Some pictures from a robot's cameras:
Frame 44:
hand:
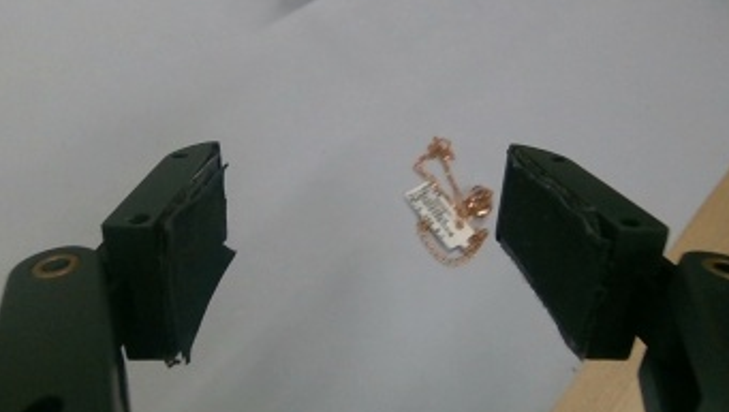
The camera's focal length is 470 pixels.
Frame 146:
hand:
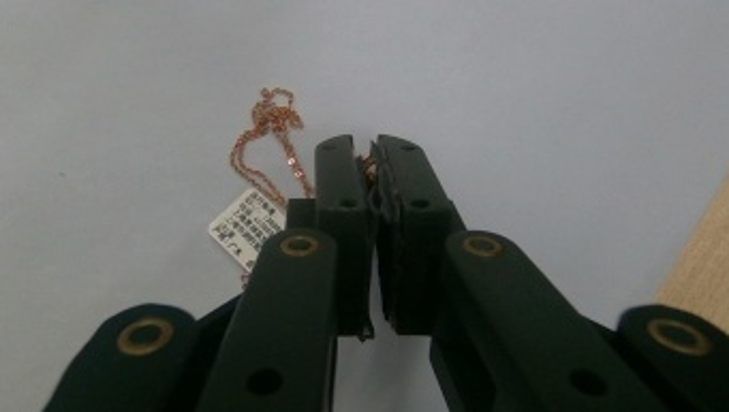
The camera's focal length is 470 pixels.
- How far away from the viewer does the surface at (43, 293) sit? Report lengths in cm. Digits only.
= 10.3
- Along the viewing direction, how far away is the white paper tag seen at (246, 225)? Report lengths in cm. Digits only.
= 11.0
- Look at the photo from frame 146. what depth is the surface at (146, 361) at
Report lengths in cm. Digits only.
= 5.5
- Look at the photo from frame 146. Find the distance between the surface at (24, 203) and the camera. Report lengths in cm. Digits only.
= 10.5
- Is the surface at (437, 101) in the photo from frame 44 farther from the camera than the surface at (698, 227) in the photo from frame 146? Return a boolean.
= true
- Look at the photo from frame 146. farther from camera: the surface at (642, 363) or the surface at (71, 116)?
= surface at (71, 116)
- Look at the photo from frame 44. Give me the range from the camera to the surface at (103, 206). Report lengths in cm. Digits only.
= 17.0
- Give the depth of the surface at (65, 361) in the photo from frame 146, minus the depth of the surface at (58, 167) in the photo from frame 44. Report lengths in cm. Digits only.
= -7.2
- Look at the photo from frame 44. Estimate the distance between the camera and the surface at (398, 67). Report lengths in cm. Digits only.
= 23.2
